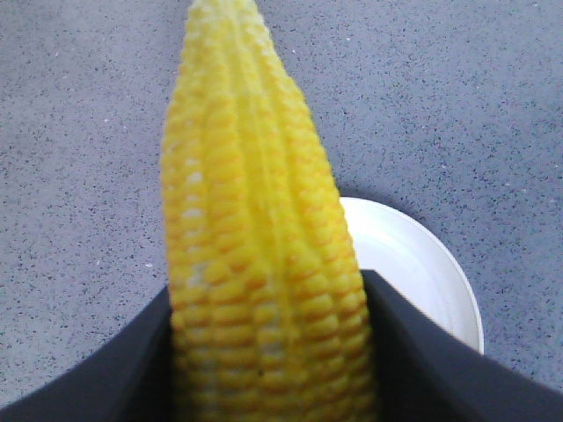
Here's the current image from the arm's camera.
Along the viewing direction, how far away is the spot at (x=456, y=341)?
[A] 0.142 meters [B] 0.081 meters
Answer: [B] 0.081 meters
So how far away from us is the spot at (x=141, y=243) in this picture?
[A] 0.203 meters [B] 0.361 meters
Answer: [B] 0.361 meters
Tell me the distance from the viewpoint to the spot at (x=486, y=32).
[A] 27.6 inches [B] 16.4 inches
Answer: [B] 16.4 inches
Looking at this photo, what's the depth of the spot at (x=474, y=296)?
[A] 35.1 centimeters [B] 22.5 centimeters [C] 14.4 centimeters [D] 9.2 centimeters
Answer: [A] 35.1 centimeters
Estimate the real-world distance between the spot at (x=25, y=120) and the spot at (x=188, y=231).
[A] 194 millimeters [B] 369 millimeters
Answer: [B] 369 millimeters
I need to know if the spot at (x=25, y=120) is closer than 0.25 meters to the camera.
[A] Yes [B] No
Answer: [B] No
